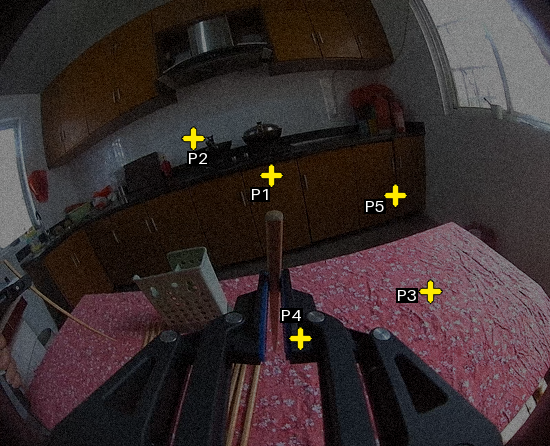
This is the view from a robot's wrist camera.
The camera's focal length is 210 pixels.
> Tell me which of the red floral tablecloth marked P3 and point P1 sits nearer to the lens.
red floral tablecloth marked P3
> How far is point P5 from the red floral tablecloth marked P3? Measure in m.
1.49
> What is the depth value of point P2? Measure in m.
1.74
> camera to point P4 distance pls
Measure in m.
0.07
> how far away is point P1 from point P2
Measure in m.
0.92
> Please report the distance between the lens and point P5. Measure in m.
1.55
